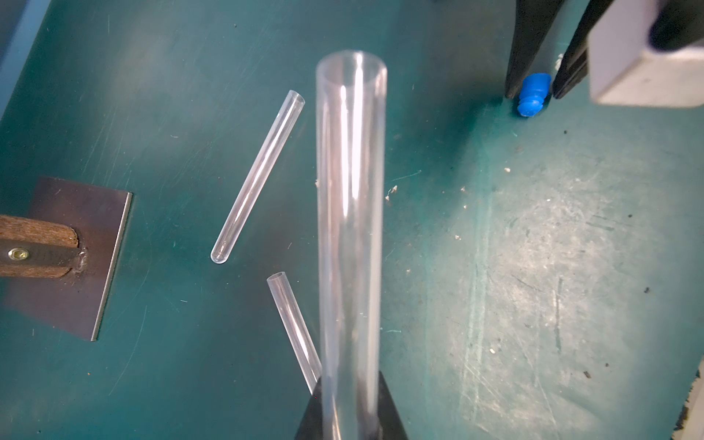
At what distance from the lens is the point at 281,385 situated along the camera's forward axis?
0.191 metres

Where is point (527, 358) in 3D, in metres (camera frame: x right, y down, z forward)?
(0.115, 0.071, 0.157)

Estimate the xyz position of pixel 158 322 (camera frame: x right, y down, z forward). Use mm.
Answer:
(-169, 69, 221)

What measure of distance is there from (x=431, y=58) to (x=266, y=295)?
0.715 feet

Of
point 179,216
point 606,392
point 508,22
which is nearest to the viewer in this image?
point 606,392

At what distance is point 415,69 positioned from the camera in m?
0.193

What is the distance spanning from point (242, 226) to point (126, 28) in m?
0.260

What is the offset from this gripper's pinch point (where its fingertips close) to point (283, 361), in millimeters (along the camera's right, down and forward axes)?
(-49, 38, 97)

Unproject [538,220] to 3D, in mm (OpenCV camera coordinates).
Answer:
(127, -12, 164)

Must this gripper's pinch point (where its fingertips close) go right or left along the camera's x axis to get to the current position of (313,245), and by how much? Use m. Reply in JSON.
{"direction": "left", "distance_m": 0.027}

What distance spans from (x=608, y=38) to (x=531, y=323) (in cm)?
14.2

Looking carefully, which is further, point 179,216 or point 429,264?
point 179,216

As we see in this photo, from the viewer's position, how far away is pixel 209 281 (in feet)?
0.701

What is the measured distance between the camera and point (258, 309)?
20.1cm

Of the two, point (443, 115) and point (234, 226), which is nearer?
point (443, 115)

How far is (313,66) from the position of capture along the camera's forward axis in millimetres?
213

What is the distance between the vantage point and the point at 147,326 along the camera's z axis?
22.3cm

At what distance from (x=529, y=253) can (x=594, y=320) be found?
0.167ft

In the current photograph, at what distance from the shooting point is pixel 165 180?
0.772 feet

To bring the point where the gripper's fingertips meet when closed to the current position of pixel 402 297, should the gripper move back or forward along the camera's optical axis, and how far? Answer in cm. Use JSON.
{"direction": "forward", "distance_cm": 8.2}

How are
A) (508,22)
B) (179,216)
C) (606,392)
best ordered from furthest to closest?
(179,216)
(508,22)
(606,392)

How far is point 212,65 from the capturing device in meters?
0.237

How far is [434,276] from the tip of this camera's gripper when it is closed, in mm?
103

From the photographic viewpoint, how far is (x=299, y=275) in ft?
0.644

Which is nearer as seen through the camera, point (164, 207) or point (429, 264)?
point (429, 264)

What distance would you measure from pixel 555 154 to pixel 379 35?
0.158m

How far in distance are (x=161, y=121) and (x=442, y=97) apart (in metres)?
0.263
